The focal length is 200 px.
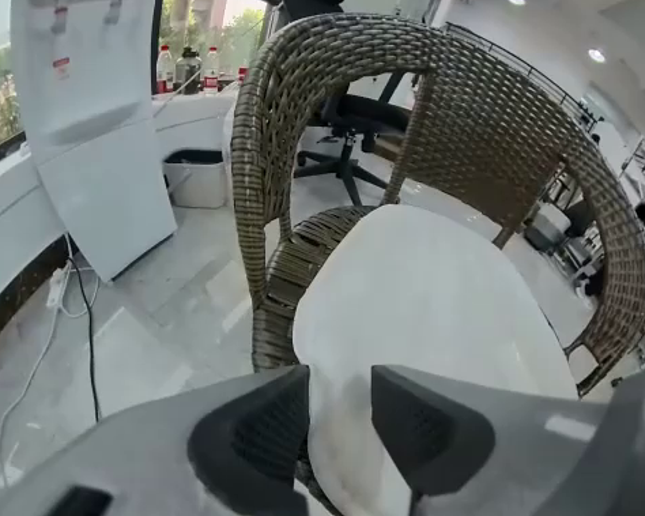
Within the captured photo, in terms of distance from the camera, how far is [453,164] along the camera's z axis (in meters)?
0.29

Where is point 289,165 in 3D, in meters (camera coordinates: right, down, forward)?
(-0.031, -0.084, 0.178)

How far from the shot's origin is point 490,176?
273mm

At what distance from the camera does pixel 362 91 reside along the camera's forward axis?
3.674 ft

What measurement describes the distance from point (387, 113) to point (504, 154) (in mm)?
544

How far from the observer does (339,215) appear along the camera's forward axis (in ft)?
0.88

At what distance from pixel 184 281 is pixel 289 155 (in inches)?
22.57

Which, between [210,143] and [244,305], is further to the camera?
[210,143]

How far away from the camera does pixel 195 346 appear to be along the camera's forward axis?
449mm

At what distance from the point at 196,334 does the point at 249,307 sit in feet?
0.52

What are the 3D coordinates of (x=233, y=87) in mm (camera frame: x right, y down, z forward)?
(-402, -743, 724)

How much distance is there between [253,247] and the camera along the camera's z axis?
13.9cm

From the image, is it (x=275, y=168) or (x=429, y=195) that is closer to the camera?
(x=275, y=168)

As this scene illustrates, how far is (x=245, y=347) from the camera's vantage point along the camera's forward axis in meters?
0.48

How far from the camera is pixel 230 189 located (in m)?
0.77

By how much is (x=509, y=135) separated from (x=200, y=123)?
1.08m

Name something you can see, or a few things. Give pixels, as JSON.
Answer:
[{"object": "water dispenser", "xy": [91, 86]}]

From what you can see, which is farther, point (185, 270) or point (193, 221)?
point (193, 221)
